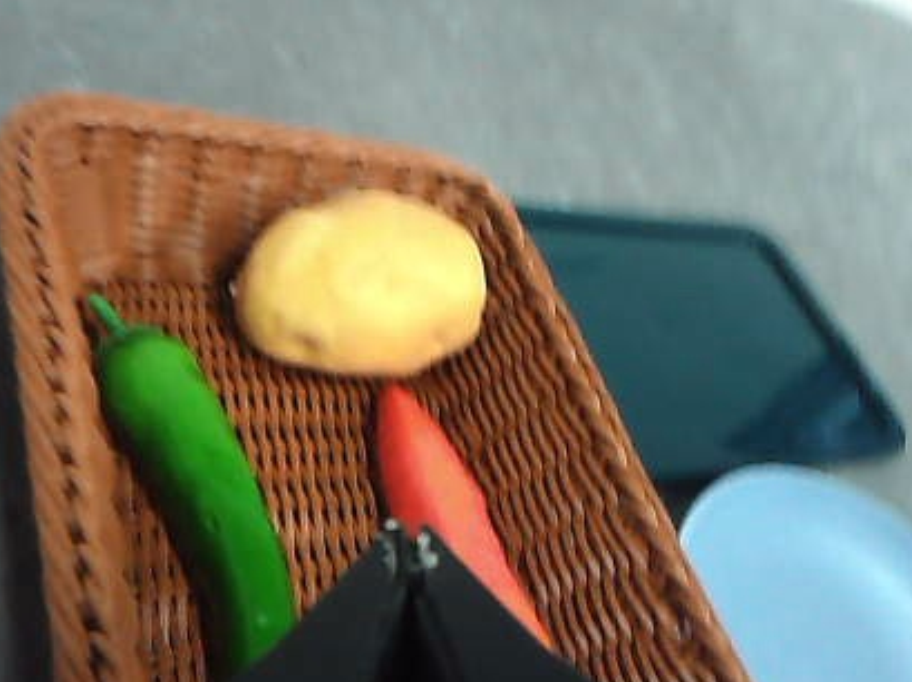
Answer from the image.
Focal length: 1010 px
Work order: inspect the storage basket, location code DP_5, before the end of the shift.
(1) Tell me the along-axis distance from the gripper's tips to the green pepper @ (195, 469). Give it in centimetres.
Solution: 14.3
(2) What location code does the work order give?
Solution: DP_5
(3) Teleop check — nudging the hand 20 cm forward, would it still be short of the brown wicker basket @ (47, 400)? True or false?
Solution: false
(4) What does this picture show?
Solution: A gripper reaches over a brown wicker basket holding a potato, a green pepper and an orange-red vegetable that looks like a carrot.
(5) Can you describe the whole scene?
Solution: A brown woven basket holds a yellowish potato, a long green pepper and an orange-red, carrot-like item, with the dark tips of a gripper in front. To the right of the basket are a dark teal tray-like object and a light blue round dish. They all rest on a grey surface.
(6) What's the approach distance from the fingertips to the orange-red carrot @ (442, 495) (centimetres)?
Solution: 17.5
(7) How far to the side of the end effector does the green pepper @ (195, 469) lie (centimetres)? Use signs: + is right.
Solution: -6.1
